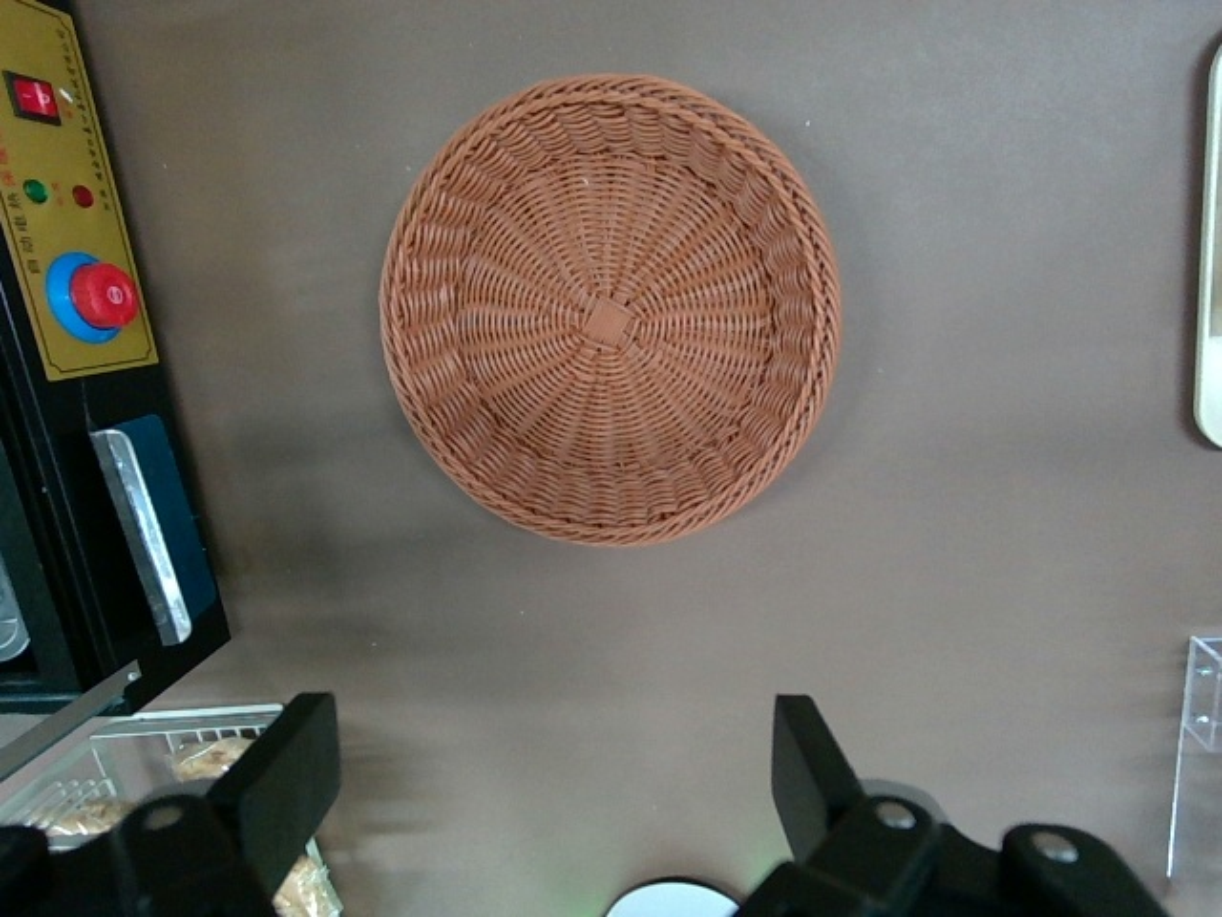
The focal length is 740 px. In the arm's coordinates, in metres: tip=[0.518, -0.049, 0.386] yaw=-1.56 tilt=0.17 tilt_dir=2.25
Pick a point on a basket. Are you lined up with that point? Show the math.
Basket: at (613, 287)
Going straight down, the gripper lands at: (667, 401)
Error right in the image ≈ -0.036 m
Error up in the image ≈ 0.077 m
Image right, in the arm's axes = (cos(yaw), sin(yaw)) = (cos(-1.56), sin(-1.56)) = (0.011, -1.000)
Image up, in the arm's axes = (-sin(yaw), cos(yaw)) = (1.000, 0.011)
Move = error right * image right + error up * image up = -0.036 * (0.011, -1.000) + 0.077 * (1.000, 0.011) = (0.077, 0.037) m
Target = tip + move = (0.518, -0.049) + (0.077, 0.037) = (0.595, -0.012) m
Distance to move = sqrt(0.077^2 + 0.037^2) = 0.085 m
Lined up (within 0.02 m)? 0.085 >= 0.02, so no
